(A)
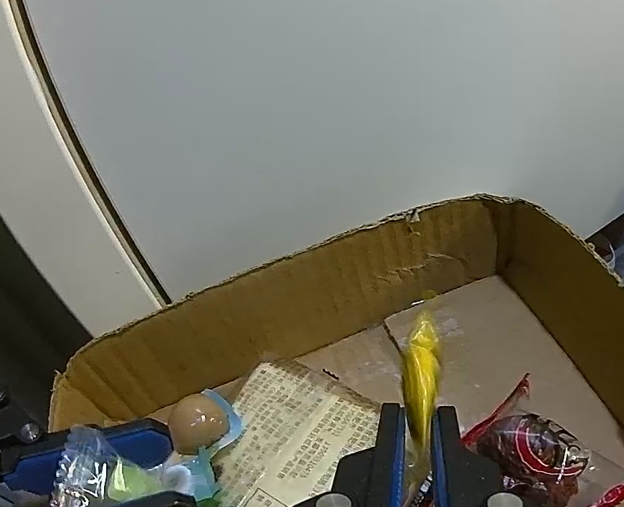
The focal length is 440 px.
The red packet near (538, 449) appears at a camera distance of 13.5cm.
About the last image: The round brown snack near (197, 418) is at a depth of 16.9cm.
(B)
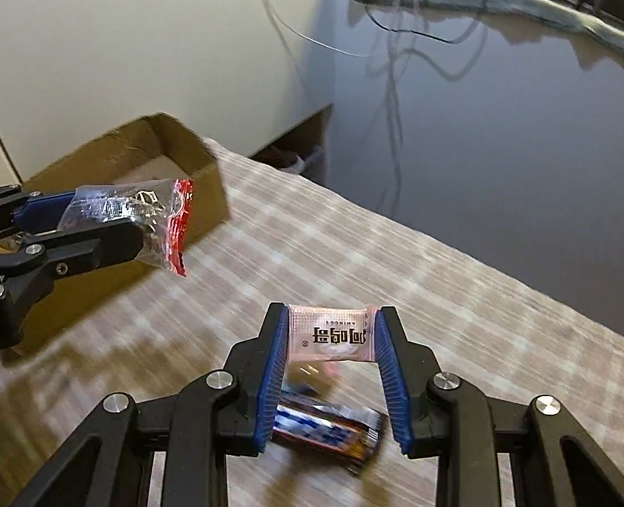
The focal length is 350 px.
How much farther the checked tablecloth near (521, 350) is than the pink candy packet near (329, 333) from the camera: 8.5cm.
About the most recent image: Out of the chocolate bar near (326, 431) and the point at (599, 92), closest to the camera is the chocolate bar near (326, 431).
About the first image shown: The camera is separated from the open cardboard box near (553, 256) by 19.5cm.
